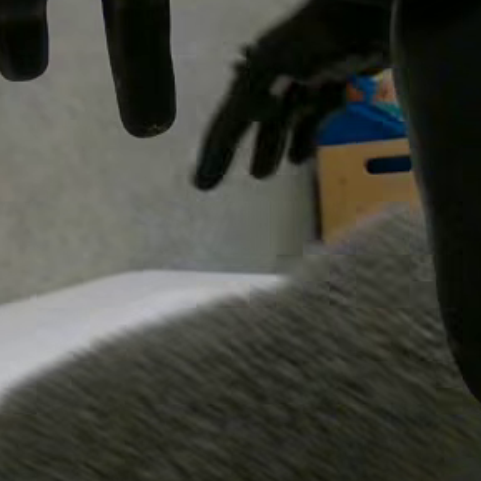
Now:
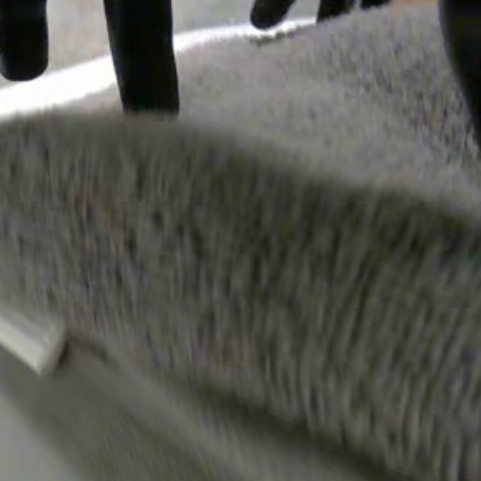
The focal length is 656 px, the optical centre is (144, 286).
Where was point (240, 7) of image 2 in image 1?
[185, 246]
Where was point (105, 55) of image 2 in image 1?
[44, 293]
